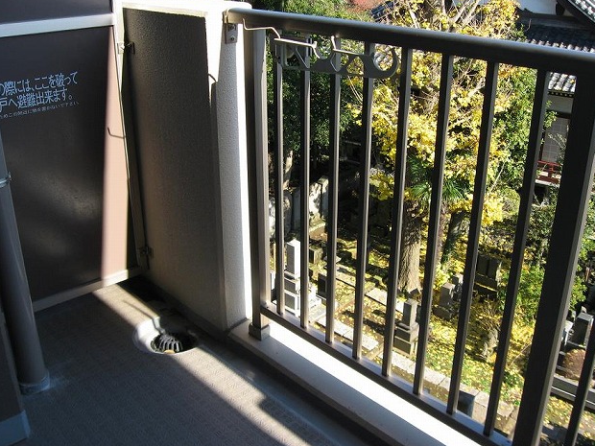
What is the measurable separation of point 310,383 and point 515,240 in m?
0.96

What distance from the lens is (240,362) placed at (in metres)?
2.32

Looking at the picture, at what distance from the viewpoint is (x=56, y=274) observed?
8.40 ft

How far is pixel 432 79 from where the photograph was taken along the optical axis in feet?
25.2

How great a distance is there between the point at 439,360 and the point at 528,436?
668cm

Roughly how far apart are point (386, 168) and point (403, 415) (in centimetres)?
874

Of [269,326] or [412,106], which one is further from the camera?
[412,106]

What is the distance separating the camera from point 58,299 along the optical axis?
2.61 m

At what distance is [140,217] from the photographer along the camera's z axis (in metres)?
2.71

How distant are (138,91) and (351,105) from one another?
654 cm

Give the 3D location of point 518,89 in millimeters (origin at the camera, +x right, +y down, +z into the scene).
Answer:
(3126, -1885, 8630)

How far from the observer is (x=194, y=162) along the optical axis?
227cm

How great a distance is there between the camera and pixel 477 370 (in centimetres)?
799

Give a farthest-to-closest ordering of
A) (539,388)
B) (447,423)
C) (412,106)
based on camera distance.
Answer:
1. (412,106)
2. (447,423)
3. (539,388)

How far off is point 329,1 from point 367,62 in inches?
426

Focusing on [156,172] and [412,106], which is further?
[412,106]

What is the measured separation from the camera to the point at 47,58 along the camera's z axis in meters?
2.27

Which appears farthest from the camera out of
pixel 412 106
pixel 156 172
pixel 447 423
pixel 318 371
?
pixel 412 106

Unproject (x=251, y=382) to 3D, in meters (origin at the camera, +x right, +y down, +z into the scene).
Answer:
(-0.16, 0.57, 2.20)

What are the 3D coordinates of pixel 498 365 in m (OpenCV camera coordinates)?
(0.50, 0.36, 1.53)

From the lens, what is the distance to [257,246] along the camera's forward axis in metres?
2.22

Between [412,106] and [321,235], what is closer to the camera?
[412,106]

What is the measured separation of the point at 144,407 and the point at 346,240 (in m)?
8.94
